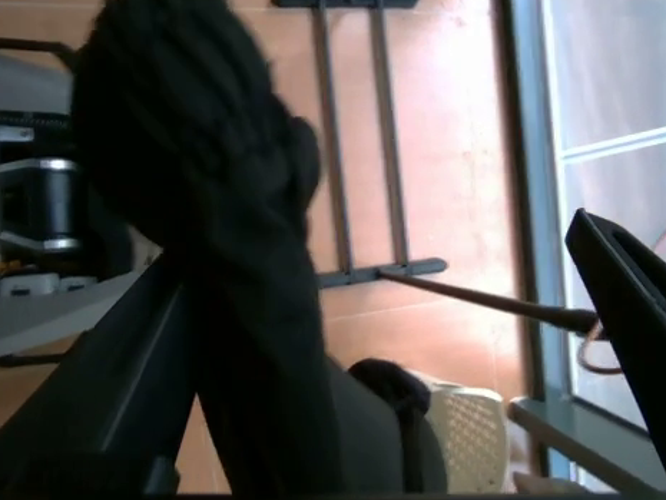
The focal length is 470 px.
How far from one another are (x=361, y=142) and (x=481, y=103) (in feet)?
1.20

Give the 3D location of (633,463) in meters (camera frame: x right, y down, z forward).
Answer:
(0.671, 0.477, 0.971)

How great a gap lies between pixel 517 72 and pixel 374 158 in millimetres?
488

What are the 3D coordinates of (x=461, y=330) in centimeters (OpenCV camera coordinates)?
(37.1, 23.1, 130.3)

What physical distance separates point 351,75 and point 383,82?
0.283 ft

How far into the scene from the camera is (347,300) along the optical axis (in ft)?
4.09

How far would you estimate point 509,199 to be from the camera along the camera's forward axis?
129.0 cm

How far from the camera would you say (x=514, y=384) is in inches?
52.74

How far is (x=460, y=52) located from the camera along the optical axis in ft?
4.06

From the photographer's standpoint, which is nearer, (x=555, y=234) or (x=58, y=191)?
(x=58, y=191)

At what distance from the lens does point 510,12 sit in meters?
1.25

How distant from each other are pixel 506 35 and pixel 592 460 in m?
1.14

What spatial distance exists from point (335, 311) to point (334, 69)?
632 mm

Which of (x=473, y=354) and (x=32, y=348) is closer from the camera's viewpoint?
(x=32, y=348)

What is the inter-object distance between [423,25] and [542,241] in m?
0.69

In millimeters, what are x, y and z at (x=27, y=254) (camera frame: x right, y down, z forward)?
(-588, 8, 925)

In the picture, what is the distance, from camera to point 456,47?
4.050 feet

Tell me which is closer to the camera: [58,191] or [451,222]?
[58,191]

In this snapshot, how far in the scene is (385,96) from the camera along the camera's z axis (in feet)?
3.98

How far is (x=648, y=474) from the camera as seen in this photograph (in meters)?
0.92

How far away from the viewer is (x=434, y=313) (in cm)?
128.8
